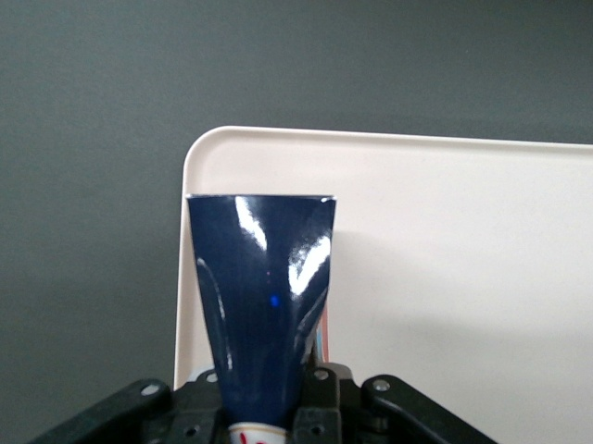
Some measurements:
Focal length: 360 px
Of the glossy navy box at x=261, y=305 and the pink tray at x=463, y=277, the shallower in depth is the glossy navy box.
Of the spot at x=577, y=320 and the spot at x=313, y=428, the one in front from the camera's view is the spot at x=313, y=428.
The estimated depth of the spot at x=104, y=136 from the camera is 26.5cm.
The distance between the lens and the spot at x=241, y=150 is 26.5cm.
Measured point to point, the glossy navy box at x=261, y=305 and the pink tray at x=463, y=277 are 21.8cm apart.
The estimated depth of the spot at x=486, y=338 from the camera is 26.6cm.
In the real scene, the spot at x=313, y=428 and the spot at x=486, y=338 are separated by 23.0cm, point to point.
